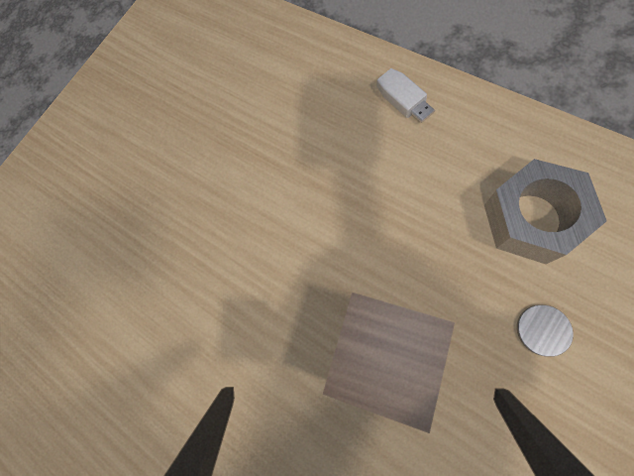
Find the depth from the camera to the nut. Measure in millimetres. roughly 140 millimeters
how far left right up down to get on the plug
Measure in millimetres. right 24 millimeters / up 81 millimeters
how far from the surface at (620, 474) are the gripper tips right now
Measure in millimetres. roughly 98 millimeters
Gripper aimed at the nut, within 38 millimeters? no
